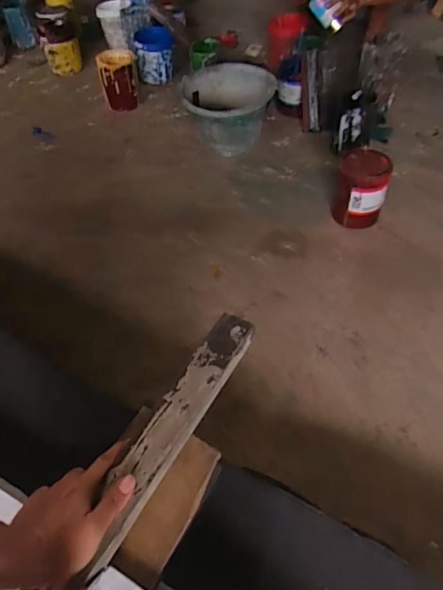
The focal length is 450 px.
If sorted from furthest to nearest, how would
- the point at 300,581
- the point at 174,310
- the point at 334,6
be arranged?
1. the point at 334,6
2. the point at 174,310
3. the point at 300,581

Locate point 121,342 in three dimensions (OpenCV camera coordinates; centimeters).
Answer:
(-19.6, 9.3, 87.8)

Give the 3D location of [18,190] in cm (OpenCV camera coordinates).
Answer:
(-51.0, -26.3, 112.8)

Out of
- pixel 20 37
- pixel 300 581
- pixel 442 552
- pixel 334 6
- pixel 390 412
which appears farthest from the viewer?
pixel 20 37

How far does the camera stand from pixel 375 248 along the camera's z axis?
3.166 ft

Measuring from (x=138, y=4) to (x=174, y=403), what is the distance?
1.451 metres

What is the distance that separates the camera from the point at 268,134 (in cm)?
129.2

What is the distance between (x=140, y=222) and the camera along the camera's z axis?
1045 millimetres

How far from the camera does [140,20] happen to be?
135.5 centimetres

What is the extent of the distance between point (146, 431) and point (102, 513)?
102mm

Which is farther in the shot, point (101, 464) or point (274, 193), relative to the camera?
point (274, 193)

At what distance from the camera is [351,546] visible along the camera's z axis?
0.519m

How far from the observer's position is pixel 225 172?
114.0cm

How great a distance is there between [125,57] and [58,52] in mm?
272

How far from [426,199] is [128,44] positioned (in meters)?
1.030

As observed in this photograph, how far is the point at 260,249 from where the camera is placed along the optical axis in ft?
3.219

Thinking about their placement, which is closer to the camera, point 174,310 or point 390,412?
point 390,412

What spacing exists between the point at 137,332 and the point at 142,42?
3.023ft

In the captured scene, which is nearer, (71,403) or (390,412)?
(71,403)

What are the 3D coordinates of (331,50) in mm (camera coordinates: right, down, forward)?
(287, -637, 1171)

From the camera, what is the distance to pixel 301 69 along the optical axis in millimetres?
1187

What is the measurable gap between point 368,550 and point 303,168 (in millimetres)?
880

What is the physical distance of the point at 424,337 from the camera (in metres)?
0.821
